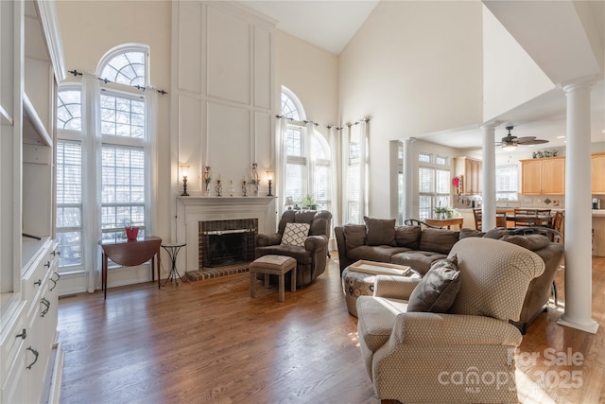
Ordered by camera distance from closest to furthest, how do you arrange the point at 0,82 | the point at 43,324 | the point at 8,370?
the point at 8,370
the point at 0,82
the point at 43,324

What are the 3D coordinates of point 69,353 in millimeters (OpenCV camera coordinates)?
(-1876, 1218, 2328)

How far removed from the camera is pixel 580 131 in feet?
8.84

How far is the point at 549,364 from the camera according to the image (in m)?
2.16

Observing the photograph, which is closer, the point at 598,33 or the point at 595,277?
the point at 598,33

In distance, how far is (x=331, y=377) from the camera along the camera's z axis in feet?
6.61

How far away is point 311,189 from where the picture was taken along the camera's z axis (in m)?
6.24

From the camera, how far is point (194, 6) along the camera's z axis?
4668 mm

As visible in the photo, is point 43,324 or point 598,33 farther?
point 598,33

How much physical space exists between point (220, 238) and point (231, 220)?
0.37 m

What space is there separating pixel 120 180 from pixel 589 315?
18.6ft

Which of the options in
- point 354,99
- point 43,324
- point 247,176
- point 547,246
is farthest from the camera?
point 354,99

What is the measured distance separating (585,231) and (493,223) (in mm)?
1781

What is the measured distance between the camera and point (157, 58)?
4.42 meters

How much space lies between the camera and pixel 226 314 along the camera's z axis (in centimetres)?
309

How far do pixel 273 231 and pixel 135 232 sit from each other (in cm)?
242

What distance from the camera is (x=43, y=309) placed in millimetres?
1525

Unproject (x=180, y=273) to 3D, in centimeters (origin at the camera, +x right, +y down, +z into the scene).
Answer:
(-192, 113, 455)

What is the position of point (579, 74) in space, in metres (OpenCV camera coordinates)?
(2.42, -1.11, 2.52)

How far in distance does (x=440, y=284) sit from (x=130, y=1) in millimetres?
5332

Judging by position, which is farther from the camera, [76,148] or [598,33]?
[76,148]

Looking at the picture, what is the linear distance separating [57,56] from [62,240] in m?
2.74

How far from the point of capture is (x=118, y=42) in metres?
4.11
